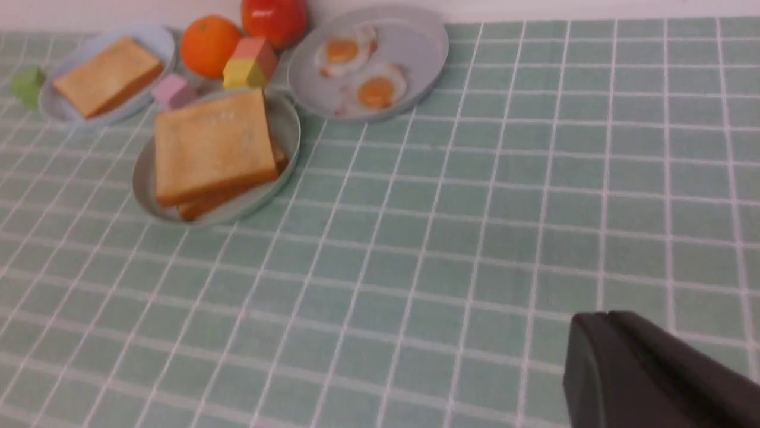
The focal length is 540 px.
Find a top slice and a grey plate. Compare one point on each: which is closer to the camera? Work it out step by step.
Top slice: at (215, 158), depth: about 53.1 cm
Grey plate: at (412, 37), depth: about 63.3 cm
Depths: 53.1 < 63.3
Closer: top slice
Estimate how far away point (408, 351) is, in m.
0.415
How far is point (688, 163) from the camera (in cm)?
45.9
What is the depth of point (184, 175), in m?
0.525
